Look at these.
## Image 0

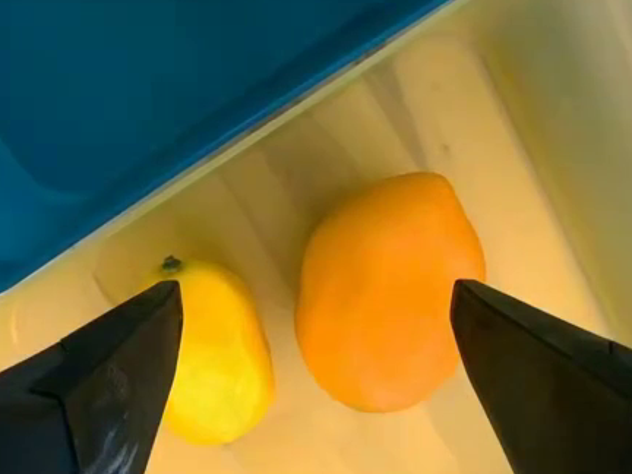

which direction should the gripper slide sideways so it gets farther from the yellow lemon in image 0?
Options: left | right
right
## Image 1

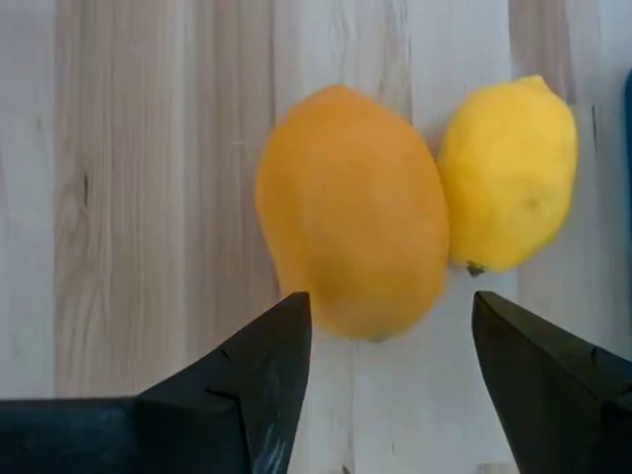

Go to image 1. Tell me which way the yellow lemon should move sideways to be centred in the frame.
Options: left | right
left
